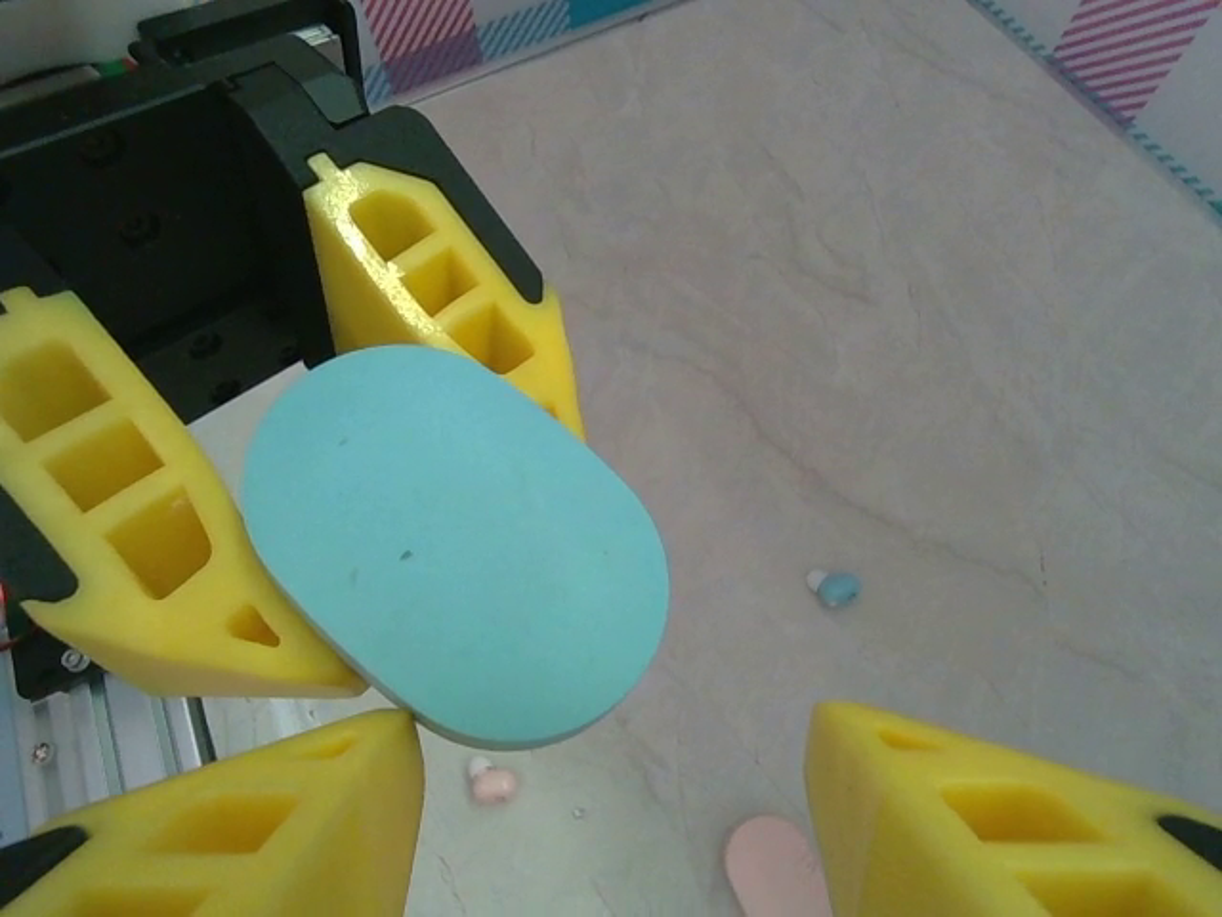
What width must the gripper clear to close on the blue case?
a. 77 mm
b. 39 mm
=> b.
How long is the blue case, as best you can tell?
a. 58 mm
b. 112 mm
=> a.
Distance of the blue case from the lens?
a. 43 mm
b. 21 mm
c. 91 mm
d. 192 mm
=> c.
